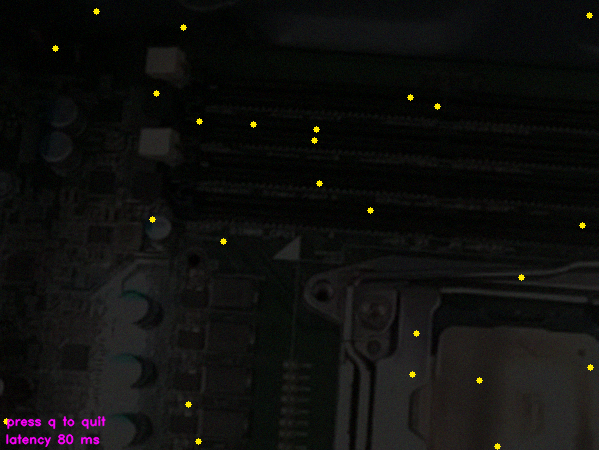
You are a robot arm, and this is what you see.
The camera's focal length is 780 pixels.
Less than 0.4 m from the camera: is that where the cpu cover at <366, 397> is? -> yep
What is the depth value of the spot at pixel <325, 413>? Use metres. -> 0.183 m
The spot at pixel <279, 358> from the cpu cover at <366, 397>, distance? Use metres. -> 0.023 m
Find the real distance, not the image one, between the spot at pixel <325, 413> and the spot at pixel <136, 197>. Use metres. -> 0.067 m
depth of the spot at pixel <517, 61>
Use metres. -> 0.203 m
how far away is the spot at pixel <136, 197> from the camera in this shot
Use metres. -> 0.178 m
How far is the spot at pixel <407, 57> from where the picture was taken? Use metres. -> 0.204 m
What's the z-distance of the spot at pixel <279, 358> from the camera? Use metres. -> 0.186 m
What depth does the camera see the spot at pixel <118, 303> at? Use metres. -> 0.182 m
